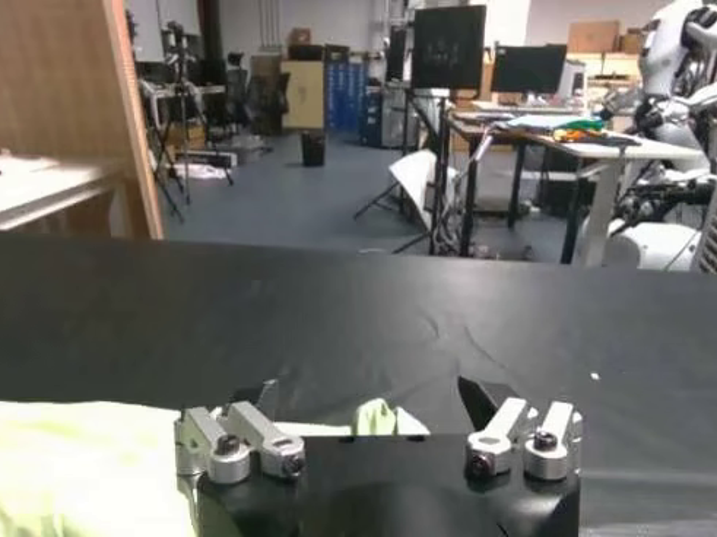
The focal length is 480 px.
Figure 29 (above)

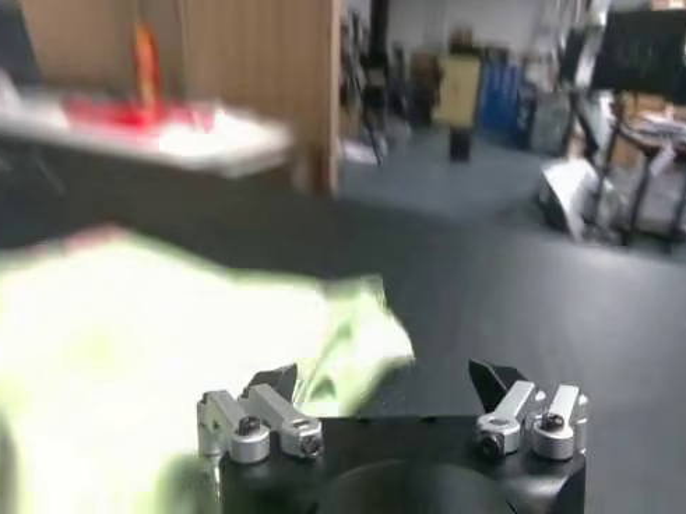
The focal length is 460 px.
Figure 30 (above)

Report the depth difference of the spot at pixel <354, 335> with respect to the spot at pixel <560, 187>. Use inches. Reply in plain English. -103.0 inches.
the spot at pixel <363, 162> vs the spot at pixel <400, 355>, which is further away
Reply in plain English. the spot at pixel <363, 162>
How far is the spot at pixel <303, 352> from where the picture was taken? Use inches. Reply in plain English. It's roughly 11.8 inches from the lens.
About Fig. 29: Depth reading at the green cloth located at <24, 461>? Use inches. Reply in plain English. 10.6 inches, roughly.
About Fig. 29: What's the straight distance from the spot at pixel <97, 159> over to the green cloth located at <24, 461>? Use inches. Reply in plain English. My estimate is 44.0 inches.
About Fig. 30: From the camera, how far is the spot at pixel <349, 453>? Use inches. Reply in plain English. Approximately 6.0 inches.
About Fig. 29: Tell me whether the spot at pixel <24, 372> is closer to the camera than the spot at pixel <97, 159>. Yes.
